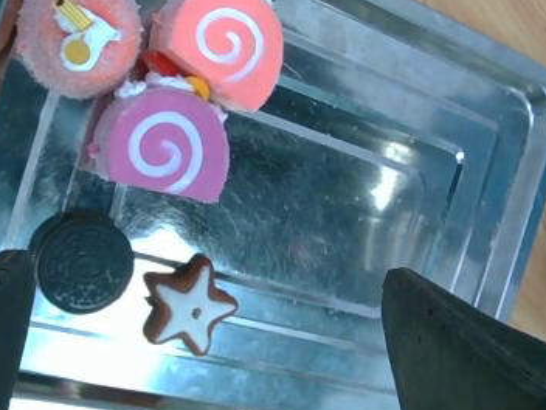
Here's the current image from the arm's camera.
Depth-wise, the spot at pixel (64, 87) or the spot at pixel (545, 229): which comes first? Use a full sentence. Comparing the spot at pixel (64, 87) with the spot at pixel (545, 229), the nearer to the camera is the spot at pixel (64, 87).
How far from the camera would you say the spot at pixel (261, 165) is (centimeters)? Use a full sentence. In camera coordinates, the spot at pixel (261, 165) has a depth of 35.4cm.
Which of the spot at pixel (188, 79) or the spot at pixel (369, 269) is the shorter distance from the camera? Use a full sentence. Weighing the spot at pixel (188, 79) against the spot at pixel (369, 269) for camera distance, the nearer is the spot at pixel (188, 79).
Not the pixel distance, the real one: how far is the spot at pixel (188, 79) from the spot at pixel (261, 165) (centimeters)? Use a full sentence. Between the spot at pixel (188, 79) and the spot at pixel (261, 165), the distance is 7.3cm.
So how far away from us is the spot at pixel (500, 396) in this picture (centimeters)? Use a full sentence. The distance between the lens and the spot at pixel (500, 396) is 9.1cm.
